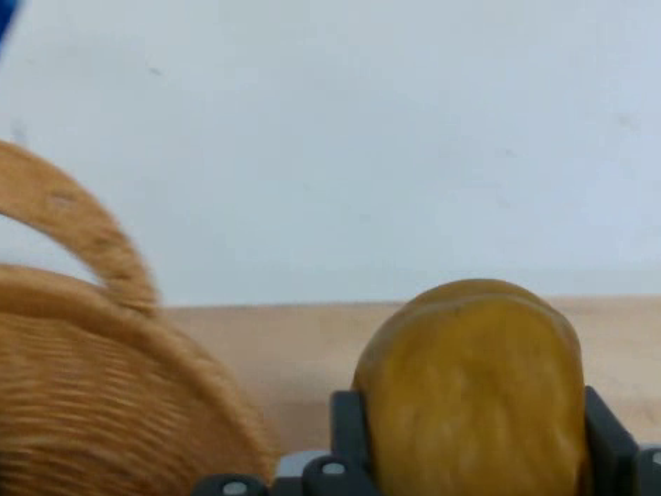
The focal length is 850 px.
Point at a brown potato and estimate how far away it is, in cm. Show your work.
Pixel: (478, 407)
Edges: (371, 439), (584, 415)
Span in the image = √((584 − 371)² + (439 − 415)²) = 214 px
True span ≈ 4.2 cm
Distance from the camera = focal length × true span / span in the image = 850 × 4.2 / 214 = 16.7 cm
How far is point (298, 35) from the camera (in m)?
0.458
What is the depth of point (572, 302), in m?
0.365
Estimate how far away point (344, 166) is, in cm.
42.1
